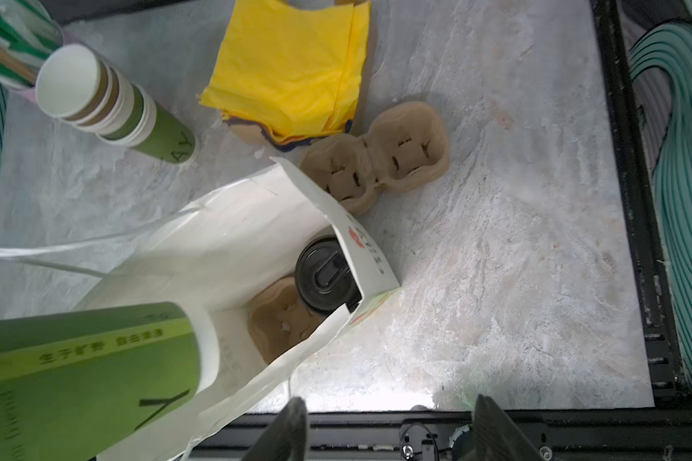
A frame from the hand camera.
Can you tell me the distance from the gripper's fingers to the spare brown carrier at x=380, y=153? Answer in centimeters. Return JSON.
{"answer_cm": 36.3}
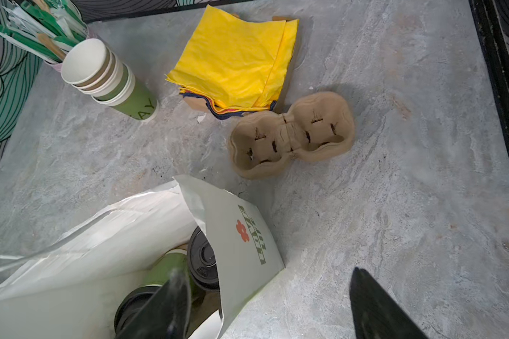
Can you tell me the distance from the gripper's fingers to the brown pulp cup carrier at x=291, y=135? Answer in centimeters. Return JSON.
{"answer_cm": 33.6}
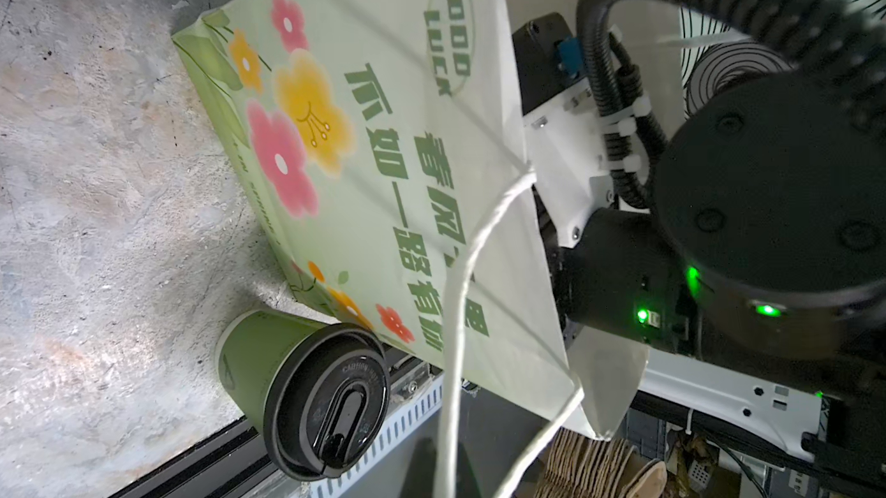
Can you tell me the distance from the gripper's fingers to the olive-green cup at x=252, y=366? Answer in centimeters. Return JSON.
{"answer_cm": 21.3}
